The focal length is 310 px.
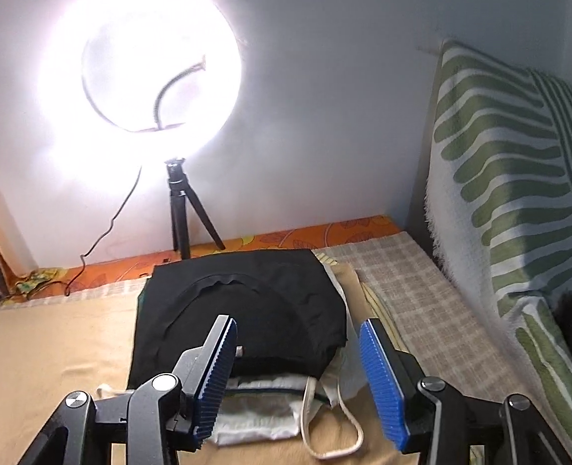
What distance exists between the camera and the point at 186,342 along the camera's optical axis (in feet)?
1.047

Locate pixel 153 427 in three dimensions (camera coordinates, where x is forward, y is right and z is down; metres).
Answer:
(0.054, -0.030, 0.043)

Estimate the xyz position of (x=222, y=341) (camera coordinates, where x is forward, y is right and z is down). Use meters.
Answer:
(0.098, -0.022, 0.036)

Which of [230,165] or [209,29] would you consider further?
[230,165]

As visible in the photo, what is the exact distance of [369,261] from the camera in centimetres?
54.0

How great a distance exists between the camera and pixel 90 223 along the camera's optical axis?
502 millimetres

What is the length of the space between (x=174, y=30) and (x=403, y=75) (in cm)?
40.4

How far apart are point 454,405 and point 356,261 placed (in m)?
0.493

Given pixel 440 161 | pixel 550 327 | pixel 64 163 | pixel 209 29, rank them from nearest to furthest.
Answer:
pixel 209 29, pixel 550 327, pixel 64 163, pixel 440 161

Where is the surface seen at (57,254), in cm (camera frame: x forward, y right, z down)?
(51.7, -48.8, 4.1)

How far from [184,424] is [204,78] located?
1.327ft

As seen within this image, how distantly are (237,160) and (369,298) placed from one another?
0.322 meters

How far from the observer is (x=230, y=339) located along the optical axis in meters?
0.104

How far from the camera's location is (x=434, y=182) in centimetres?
55.1

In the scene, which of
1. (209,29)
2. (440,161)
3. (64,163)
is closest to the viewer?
(209,29)

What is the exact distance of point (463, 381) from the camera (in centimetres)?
32.6

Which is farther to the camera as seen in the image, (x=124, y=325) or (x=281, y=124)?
(x=281, y=124)

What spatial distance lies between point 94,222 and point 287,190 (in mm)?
382

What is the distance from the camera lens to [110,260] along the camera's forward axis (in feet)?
1.841

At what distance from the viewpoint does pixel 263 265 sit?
414mm

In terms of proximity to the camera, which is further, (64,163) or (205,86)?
(64,163)

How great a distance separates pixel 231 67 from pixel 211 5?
8.0 cm

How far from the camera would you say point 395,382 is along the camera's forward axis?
0.074 meters
